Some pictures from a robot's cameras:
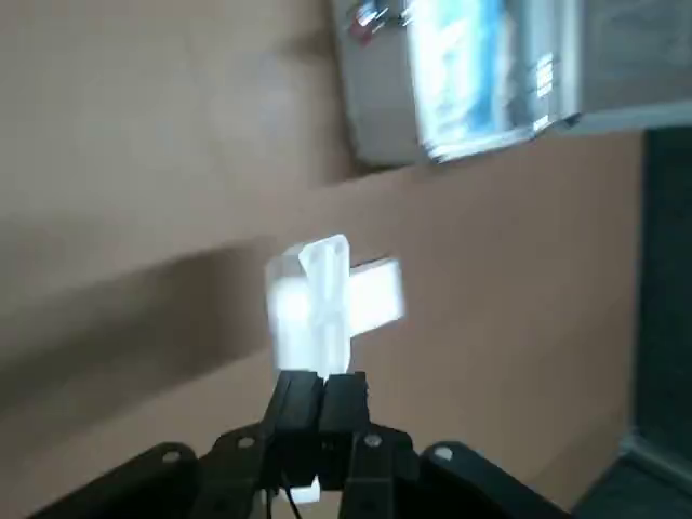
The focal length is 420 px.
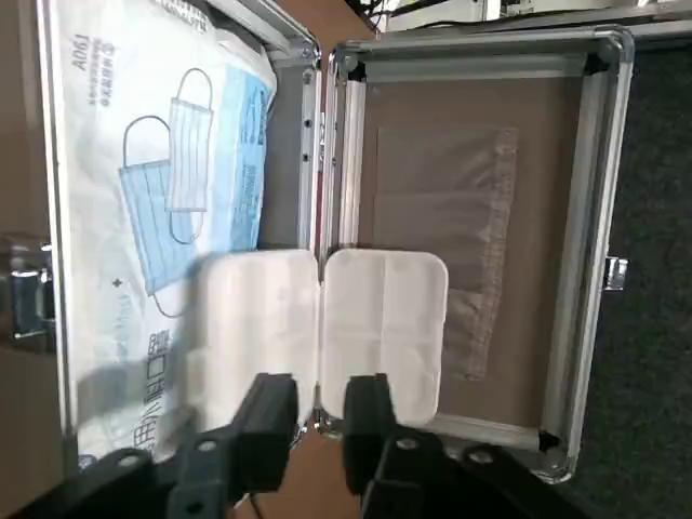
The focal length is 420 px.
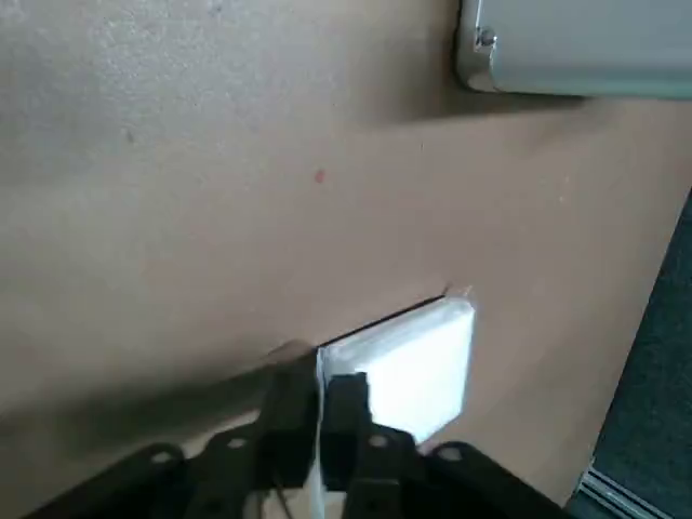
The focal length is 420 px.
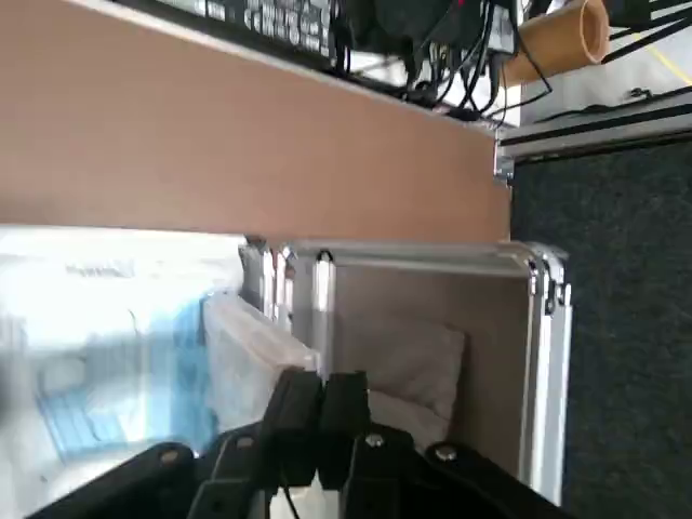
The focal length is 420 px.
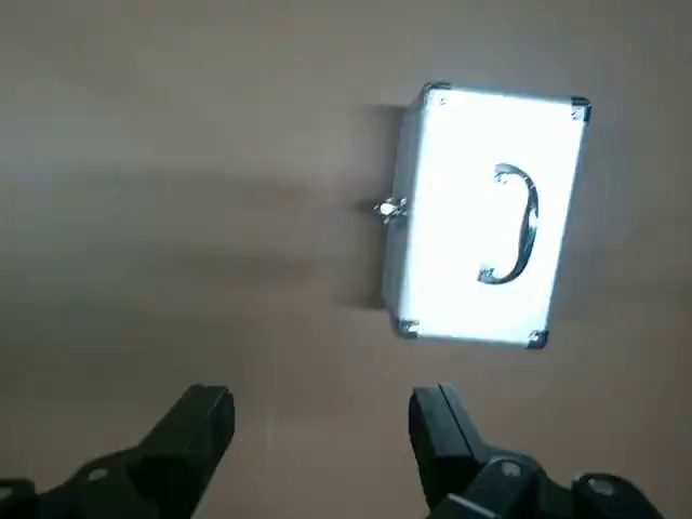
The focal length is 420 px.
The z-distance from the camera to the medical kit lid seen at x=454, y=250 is 42.6 centimetres.
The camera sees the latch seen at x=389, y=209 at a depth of 45.2 centimetres.
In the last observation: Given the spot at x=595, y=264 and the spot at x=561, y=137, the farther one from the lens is the spot at x=595, y=264.
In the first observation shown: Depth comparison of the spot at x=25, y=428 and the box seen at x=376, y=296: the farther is the box seen at x=376, y=296.
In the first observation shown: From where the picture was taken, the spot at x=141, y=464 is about 9.1 centimetres away.
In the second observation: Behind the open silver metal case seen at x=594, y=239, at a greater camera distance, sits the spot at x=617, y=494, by 44.7 centimetres.
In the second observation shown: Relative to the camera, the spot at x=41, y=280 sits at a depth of 12.1 centimetres.
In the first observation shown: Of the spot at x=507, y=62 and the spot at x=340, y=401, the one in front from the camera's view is the spot at x=340, y=401.
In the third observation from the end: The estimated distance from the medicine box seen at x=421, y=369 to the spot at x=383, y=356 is 3.0 centimetres.
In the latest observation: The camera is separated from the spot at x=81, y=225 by 53.7 centimetres.
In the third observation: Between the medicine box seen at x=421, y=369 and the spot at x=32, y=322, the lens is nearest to the spot at x=32, y=322.
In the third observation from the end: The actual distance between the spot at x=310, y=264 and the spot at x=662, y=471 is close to 94.4 centimetres.
